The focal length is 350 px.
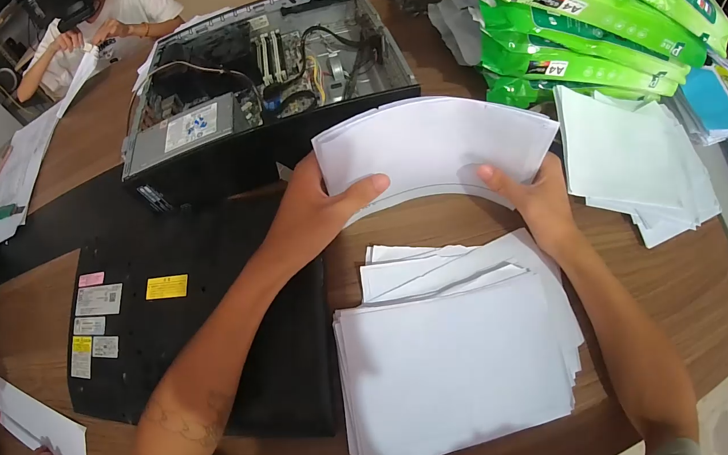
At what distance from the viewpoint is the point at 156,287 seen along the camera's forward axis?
0.352 m

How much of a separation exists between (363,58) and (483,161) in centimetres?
29.8

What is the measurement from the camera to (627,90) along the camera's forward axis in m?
0.390

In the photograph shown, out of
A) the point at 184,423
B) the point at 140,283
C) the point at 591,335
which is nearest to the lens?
the point at 184,423

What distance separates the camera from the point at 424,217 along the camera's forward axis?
0.389m

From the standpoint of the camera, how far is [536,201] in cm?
30.9

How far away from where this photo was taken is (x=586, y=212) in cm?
37.5

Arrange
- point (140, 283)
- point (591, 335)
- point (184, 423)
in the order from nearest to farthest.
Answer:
point (184, 423), point (591, 335), point (140, 283)

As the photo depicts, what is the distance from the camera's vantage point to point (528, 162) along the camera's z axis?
0.311m

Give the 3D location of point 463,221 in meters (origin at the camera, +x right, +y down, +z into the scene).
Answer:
(0.112, -0.008, 0.385)

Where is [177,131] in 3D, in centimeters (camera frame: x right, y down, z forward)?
(-22.4, -12.1, 37.2)

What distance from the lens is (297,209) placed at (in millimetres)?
298

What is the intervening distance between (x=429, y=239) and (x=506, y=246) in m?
0.088

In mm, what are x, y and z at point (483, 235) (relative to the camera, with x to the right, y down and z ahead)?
(132, 7, 374)

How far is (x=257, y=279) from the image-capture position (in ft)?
0.939

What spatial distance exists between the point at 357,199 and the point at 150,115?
38.1cm

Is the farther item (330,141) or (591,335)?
(591,335)

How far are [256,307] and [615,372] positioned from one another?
0.357 m

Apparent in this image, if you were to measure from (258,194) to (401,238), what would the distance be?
0.610ft

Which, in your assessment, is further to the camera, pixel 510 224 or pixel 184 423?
pixel 510 224

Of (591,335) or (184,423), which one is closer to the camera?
(184,423)

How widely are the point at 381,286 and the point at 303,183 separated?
0.134 meters

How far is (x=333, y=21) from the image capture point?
1.944 ft
